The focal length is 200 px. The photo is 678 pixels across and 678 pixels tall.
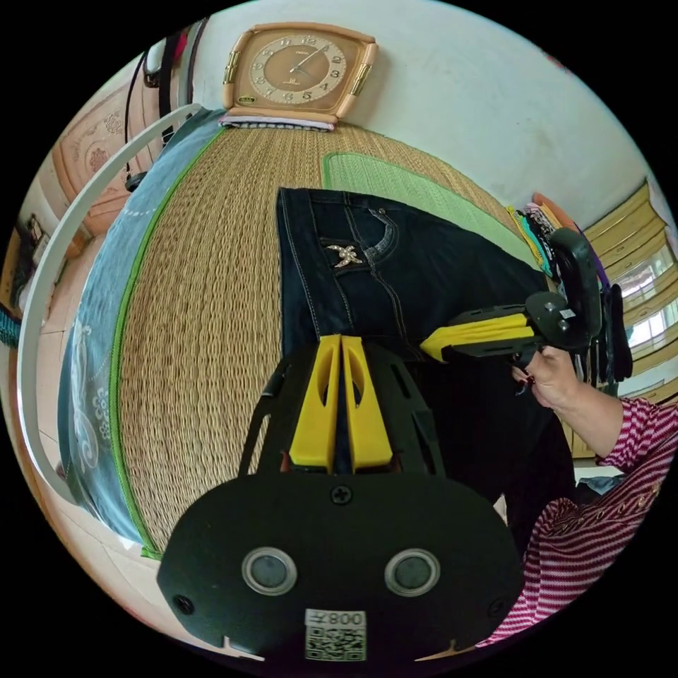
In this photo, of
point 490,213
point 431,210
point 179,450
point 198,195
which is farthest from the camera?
point 490,213

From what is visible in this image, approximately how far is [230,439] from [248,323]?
128mm

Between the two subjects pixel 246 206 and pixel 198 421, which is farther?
pixel 246 206

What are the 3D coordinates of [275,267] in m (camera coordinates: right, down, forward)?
(-0.089, -0.102, 0.239)

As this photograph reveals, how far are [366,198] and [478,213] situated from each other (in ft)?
1.842

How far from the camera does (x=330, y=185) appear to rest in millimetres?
316

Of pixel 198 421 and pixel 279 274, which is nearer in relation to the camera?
pixel 198 421

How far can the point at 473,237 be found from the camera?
42.7 cm

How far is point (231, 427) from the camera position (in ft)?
0.574

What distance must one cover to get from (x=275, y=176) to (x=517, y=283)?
2.363 ft

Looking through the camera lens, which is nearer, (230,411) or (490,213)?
(230,411)

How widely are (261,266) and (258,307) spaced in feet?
0.194

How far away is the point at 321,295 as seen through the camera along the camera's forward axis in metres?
0.229

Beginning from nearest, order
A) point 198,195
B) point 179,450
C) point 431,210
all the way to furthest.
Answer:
point 179,450 < point 198,195 < point 431,210

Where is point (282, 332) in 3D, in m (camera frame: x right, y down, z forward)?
(-0.070, -0.016, 0.220)

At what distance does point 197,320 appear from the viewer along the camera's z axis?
192 mm

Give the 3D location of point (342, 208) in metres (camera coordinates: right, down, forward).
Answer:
(-0.002, -0.225, 0.282)

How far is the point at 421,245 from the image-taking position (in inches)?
12.84

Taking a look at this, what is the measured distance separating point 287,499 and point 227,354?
18.9cm

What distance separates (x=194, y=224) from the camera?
8.37 inches

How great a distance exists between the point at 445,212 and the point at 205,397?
65.5 cm

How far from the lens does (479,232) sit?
0.486 meters

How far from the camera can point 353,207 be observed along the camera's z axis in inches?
11.40
